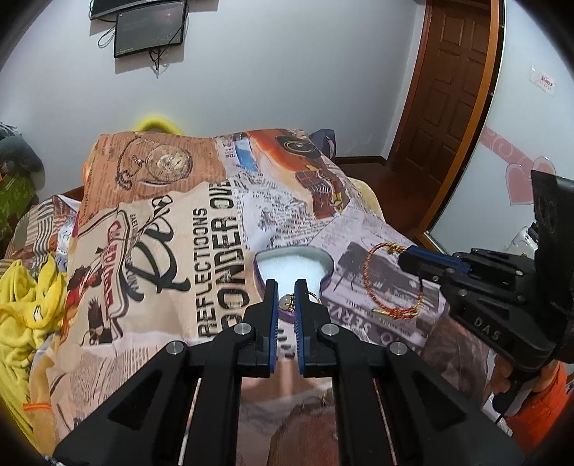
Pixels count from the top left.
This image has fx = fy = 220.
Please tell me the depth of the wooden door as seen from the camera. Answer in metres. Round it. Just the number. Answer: 1.21
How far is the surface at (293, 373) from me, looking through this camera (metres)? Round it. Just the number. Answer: 0.19
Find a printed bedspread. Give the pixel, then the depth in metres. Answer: (179, 233), 0.30 m
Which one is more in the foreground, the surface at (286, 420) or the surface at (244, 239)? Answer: surface at (286, 420)
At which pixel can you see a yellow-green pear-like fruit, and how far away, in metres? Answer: Not in frame.
